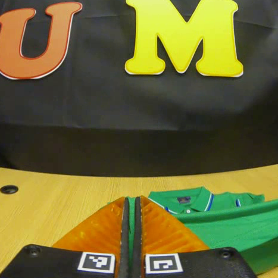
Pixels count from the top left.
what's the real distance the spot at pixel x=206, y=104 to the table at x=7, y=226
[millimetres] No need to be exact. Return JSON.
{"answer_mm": 591}
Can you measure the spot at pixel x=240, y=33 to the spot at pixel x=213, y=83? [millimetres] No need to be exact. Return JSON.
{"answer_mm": 224}
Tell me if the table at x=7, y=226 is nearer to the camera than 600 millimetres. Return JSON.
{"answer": true}
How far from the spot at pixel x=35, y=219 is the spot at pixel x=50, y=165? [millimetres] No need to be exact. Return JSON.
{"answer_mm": 232}
